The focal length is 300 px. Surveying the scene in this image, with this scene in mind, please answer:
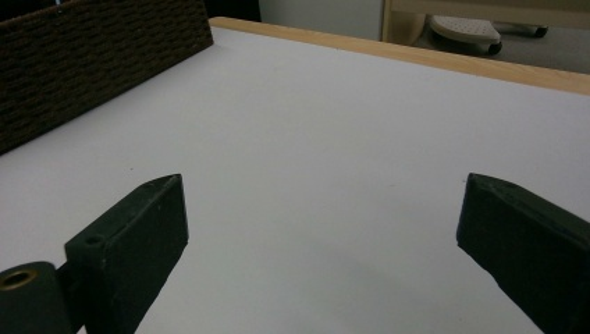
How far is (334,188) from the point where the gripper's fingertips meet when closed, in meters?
0.155

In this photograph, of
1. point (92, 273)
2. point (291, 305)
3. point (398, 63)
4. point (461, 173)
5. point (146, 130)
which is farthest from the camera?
point (398, 63)

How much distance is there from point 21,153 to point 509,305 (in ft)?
1.647

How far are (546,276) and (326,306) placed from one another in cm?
14.4

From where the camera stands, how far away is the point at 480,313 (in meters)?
0.178

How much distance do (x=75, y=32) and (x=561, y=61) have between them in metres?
1.871

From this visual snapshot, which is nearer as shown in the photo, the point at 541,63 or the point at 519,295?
the point at 519,295

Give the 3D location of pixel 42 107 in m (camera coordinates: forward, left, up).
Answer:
(0.370, 0.311, 0.073)

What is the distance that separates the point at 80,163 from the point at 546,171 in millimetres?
457

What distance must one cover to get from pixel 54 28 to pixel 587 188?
0.556 m

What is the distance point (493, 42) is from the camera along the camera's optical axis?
149.6 cm

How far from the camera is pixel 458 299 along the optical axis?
0.609 feet

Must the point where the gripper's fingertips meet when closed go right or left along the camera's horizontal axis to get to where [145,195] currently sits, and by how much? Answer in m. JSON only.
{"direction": "left", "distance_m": 0.047}

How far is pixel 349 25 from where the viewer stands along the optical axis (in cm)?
146.0

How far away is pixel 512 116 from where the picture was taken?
1.003ft

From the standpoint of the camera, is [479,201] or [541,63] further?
[541,63]

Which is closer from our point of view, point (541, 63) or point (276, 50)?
point (276, 50)

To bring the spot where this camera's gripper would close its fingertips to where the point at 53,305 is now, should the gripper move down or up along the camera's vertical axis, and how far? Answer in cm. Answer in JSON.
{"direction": "down", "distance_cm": 1.8}

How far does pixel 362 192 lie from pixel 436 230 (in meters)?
0.063

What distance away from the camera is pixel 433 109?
0.329 m

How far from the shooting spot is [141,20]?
0.427 m

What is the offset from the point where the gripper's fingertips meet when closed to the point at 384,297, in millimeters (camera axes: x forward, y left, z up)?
(80, -49, -77)

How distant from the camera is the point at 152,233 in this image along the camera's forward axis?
2.93 inches

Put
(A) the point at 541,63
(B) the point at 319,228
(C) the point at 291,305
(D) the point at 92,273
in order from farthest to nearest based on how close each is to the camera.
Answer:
(A) the point at 541,63 → (B) the point at 319,228 → (C) the point at 291,305 → (D) the point at 92,273

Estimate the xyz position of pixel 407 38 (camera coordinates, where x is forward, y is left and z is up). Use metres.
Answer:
(1.630, -0.609, 0.695)

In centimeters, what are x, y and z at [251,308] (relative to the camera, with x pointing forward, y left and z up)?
(19.7, 2.8, -9.3)

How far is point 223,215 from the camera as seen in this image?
258mm
